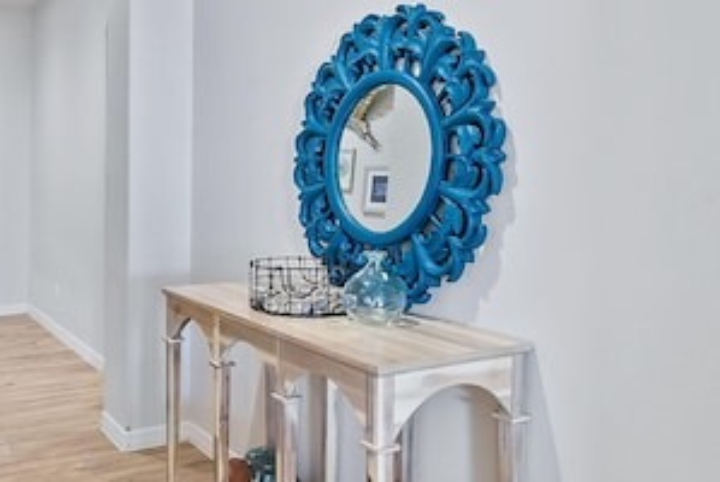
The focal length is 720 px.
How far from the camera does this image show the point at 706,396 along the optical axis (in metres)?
1.43

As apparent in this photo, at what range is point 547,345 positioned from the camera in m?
1.71

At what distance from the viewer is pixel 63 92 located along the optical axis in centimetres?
485

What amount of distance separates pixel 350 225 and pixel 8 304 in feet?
15.1

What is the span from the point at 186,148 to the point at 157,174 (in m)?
0.18

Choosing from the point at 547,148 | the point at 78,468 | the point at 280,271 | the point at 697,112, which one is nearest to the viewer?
the point at 697,112

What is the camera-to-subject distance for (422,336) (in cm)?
178

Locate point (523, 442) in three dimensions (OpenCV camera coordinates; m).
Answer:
(0.36, 0.45, 1.74)

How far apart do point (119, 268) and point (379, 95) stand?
1.65 m

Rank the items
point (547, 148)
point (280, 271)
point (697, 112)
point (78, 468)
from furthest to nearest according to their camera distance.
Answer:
point (78, 468) > point (280, 271) > point (547, 148) > point (697, 112)

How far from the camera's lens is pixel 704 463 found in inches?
56.9

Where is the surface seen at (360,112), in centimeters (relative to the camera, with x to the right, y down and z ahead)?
(-1, -39, 212)

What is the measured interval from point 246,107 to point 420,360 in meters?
1.53

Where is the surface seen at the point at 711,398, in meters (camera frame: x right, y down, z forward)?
(0.62, 0.28, 1.43)

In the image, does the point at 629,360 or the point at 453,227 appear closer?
the point at 629,360

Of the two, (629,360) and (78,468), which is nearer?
(629,360)

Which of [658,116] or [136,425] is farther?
[136,425]

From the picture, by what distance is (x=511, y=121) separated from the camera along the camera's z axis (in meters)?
1.75

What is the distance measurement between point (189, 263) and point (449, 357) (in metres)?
1.86

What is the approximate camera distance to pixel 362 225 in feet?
7.03

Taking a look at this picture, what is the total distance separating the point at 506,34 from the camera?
1735 millimetres

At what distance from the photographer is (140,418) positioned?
125 inches

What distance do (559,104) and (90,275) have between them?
3.62 metres
